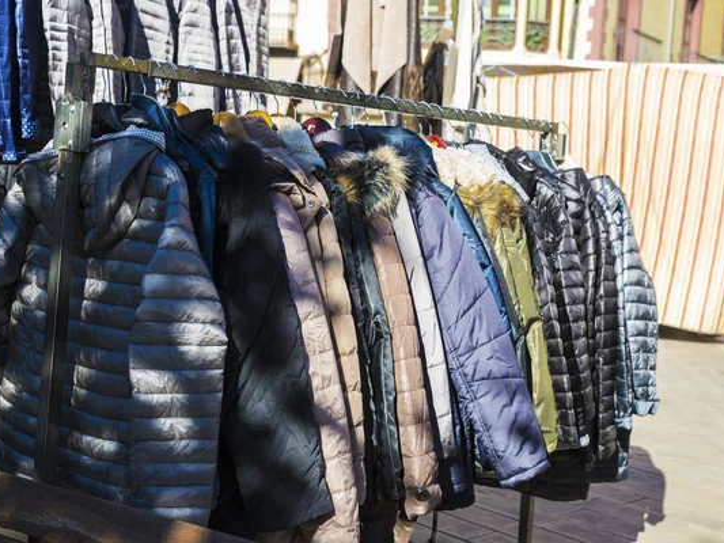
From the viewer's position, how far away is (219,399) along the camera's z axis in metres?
2.20

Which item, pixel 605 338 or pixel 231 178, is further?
pixel 605 338

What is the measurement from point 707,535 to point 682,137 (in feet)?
18.3

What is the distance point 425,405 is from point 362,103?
3.24 feet

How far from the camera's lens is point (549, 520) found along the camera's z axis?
485 centimetres

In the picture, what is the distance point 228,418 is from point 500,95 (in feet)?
27.5

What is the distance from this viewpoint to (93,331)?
238cm

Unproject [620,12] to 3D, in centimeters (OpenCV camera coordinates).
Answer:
(574, -576, 2122)

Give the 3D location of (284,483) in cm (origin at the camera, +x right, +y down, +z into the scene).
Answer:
(-19, 51, 230)

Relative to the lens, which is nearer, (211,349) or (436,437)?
(211,349)

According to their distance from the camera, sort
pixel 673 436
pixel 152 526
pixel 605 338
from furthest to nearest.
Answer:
pixel 673 436, pixel 605 338, pixel 152 526

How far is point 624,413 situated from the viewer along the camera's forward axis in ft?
11.8

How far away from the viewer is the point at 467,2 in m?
6.34

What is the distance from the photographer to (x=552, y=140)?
418 centimetres

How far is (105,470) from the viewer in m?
2.35

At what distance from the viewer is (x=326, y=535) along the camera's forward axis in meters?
2.38

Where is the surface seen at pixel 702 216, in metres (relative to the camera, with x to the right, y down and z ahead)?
(3.39, -0.55, 9.50)

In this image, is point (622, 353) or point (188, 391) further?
point (622, 353)

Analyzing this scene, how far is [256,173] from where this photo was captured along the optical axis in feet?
7.84

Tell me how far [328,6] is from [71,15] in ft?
45.0

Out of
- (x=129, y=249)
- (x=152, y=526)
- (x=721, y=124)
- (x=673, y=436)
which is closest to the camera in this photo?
(x=152, y=526)

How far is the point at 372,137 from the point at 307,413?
3.62 feet

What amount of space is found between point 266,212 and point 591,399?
1.63 meters
